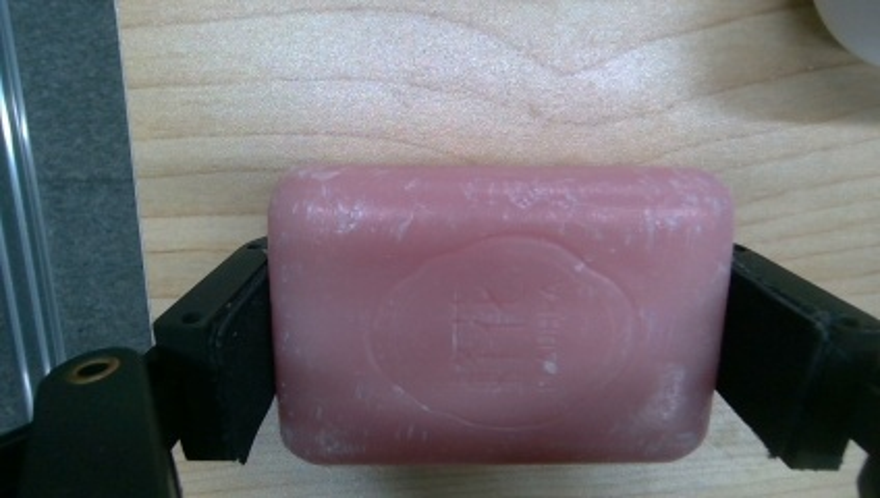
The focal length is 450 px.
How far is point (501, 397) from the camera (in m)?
0.07
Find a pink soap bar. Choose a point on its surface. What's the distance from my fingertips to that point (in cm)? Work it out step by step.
Where the fingertips would meet: pixel (480, 257), depth: about 11.2 cm
Pink soap bar: pixel (499, 295), depth: about 6.8 cm
Forward = object depth - fingertip depth = 6.8 - 11.2 = -4.4 cm
Right of the fingertips: about -0.1 cm
Down from the fingertips: about 0.5 cm
Total distance = sqrt(forward^2 + right^2 + down^2) = sqrt((-4.4)^2 + (-0.1)^2 + 0.5^2) = 4.4 cm
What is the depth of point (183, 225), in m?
0.10
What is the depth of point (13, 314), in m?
0.76
